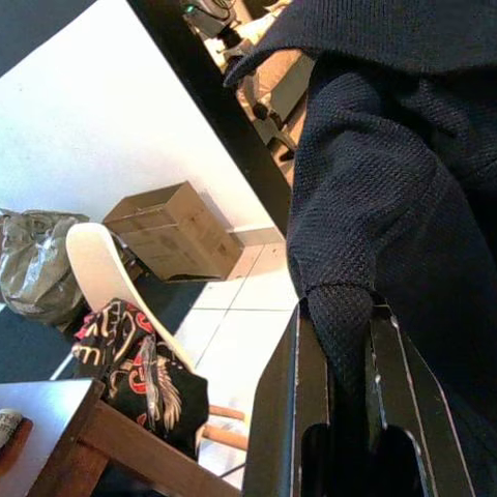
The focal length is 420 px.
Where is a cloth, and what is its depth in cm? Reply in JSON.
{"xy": [152, 388], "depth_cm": 69.9}
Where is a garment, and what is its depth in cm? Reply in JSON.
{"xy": [465, 155], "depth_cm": 9.9}
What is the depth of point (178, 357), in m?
0.713
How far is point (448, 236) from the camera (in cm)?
9.6
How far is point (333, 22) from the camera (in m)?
0.090
